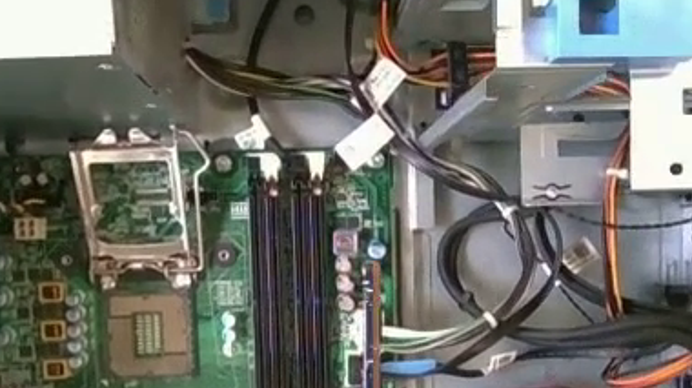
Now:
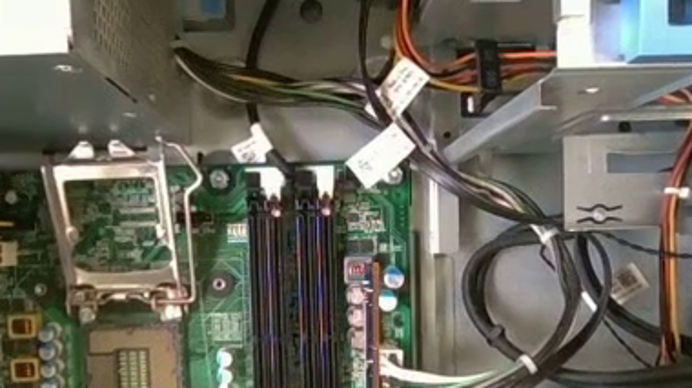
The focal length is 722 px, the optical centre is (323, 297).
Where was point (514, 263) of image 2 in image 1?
[483, 237]
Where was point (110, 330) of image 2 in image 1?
[127, 296]
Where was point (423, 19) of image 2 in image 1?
[400, 24]
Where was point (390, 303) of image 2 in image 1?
[374, 271]
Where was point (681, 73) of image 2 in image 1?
[596, 72]
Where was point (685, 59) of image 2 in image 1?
[596, 60]
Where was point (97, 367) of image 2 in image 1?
[116, 328]
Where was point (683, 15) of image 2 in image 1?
[595, 26]
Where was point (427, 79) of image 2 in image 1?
[404, 76]
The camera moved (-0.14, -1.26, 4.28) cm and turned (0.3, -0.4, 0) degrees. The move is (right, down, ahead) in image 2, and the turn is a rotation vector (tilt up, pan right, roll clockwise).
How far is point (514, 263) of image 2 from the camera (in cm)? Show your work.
In image 1: (483, 237)
Lens distortion: small
Corrected for the turn = (483, 237) rotated by (-0.3, 0.4, 0) degrees = (488, 241)
Parallax in x = 488 - 514 = -26 px
Pixels from centre = 488 - 323 = 165 px
Depth = (focal length * move right - pixels from centre * move ahead) / parallax = (722 * (-0.14) - 165 * 4.28) / (-26) = (-101.08 - 706.2) / (-26) = -807.28 / (-26) = 31.0 cm
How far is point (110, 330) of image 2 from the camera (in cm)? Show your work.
In image 1: (127, 296)
Lens distortion: small
Corrected for the turn = (127, 296) rotated by (-0.3, 0.4, 0) degrees = (132, 300)
Parallax in y = 300 - 330 = -30 px
Pixels from centre = 300 - 297 = 3 px
Depth = (focal length * move down - pixels from centre * move ahead) / parallax = (722 * (-1.26) - 3 * 4.28) / (-30) = (-909.72 - 12.84) / (-30) = -922.56 / (-30) = 30.8 cm
